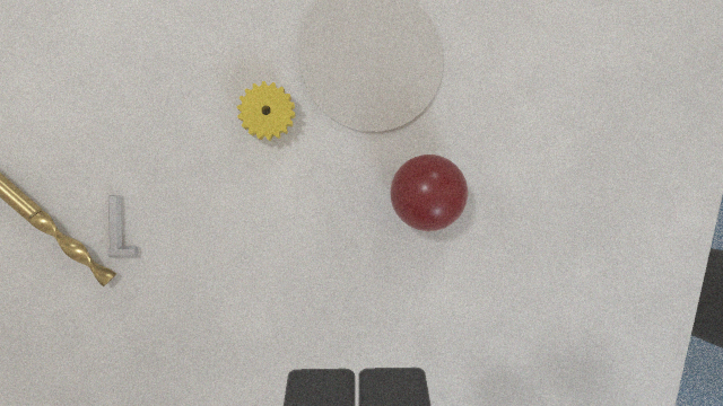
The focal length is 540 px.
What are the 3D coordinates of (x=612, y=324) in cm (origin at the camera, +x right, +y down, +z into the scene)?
(16.6, 8.0, 35.8)

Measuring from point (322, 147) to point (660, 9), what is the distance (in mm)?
235

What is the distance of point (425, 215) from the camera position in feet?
0.98

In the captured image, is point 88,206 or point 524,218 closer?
point 88,206

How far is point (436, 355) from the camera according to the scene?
1.139 feet

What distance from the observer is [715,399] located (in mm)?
1075

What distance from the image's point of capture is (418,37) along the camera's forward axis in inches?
13.05

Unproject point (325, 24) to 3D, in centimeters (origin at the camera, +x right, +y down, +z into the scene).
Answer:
(-2.1, -10.7, 32.5)

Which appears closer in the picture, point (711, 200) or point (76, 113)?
point (76, 113)

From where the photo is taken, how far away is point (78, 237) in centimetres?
32.1

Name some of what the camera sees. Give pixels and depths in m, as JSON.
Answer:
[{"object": "gear", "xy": [261, 103], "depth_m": 0.313}, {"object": "hex key", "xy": [116, 231], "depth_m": 0.318}, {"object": "ball", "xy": [428, 193], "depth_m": 0.296}]

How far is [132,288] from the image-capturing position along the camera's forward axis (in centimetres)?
32.6

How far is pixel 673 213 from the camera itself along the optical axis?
359 millimetres

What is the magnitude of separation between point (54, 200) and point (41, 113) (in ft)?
0.17

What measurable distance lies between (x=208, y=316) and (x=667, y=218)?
301 mm

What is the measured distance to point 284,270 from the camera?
1.098 feet

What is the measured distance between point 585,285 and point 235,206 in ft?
0.75
